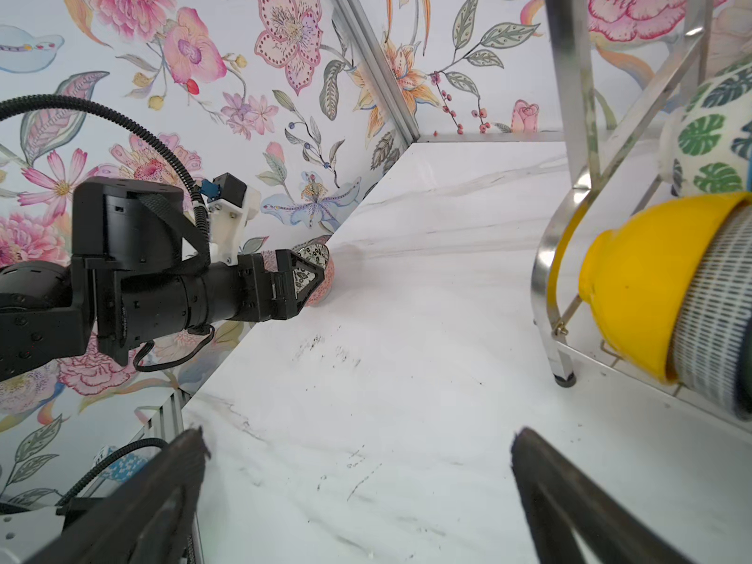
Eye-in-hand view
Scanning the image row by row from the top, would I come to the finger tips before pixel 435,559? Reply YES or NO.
YES.
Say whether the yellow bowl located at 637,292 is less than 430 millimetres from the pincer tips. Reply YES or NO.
YES
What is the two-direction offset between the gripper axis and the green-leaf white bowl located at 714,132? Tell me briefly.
You'd move 232 millimetres to the right and 69 millimetres up.
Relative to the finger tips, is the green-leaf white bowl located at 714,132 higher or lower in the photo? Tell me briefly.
The green-leaf white bowl located at 714,132 is higher in the photo.
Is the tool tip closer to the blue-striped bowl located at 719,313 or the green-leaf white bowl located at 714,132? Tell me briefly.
The blue-striped bowl is the nearer one.
